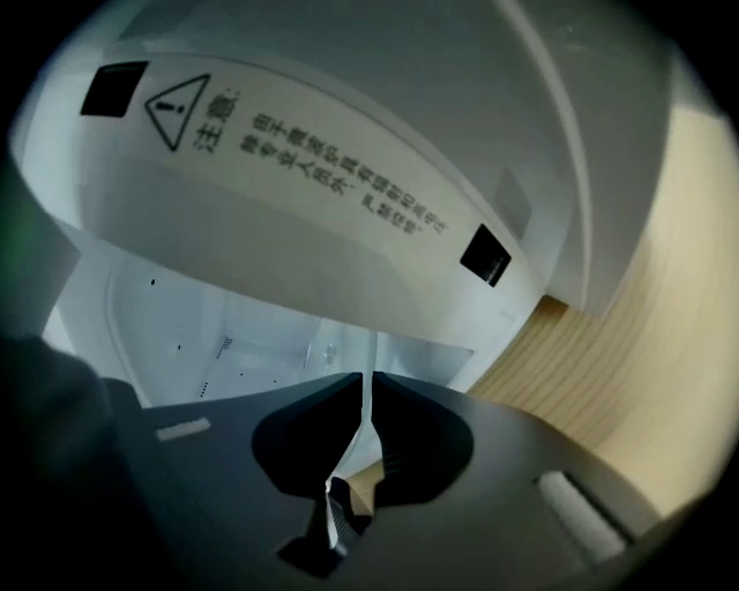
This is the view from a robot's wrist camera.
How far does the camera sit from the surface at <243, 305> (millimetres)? ~251 millimetres.
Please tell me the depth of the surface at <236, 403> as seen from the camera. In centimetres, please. ~5.4 centimetres.
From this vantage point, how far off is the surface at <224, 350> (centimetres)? ~25.5 centimetres.
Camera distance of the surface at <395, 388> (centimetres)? ~8.1 centimetres.
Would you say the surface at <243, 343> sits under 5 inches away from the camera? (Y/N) N.
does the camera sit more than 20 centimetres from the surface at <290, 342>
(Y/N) Y.
